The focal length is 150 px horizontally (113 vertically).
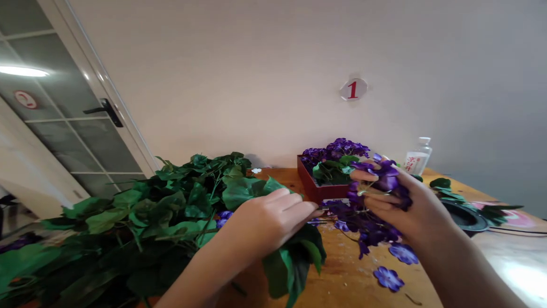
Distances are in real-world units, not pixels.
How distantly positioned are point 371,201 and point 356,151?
18.66 inches

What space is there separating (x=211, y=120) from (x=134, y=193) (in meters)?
0.451

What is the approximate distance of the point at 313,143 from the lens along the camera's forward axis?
0.686m

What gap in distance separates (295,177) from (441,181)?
0.531m

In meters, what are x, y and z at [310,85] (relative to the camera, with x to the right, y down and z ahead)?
(0.149, -0.362, 0.583)

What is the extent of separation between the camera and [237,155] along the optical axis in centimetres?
69.2

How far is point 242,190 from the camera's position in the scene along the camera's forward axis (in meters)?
0.207

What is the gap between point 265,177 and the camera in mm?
668

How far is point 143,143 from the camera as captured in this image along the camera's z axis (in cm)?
83.2

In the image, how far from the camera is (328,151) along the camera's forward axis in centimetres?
59.7

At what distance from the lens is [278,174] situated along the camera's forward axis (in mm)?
696

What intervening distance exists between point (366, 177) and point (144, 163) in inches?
44.34

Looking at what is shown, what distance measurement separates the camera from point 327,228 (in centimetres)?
36.8

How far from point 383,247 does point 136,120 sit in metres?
1.128

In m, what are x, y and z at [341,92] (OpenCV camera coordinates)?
(0.272, -0.322, 0.572)

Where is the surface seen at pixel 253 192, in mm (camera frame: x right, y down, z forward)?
(-28, 72, 211)

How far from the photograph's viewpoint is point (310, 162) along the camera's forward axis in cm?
60.6

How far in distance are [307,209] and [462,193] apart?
27.39 inches
